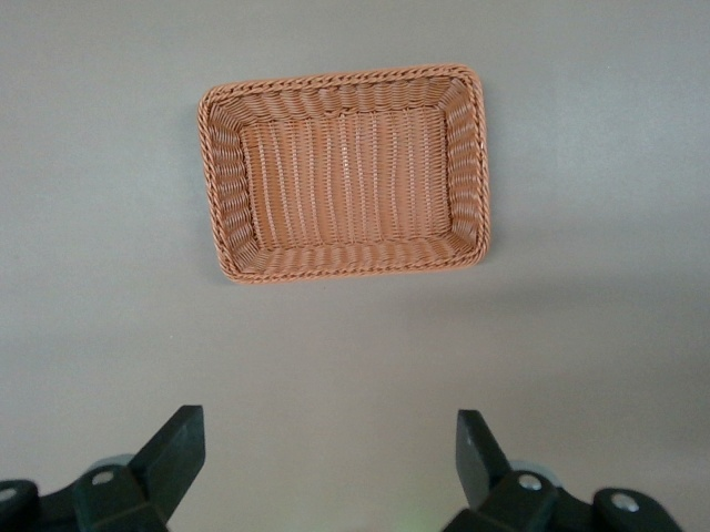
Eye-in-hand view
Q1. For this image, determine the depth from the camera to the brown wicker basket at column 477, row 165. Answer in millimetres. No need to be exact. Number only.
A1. 522

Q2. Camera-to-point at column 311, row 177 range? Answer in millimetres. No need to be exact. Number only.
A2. 581

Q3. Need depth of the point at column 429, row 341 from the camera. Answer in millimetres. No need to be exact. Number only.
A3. 624

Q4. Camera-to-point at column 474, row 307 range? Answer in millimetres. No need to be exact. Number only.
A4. 615

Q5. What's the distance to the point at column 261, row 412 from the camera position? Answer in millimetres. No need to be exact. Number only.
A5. 647

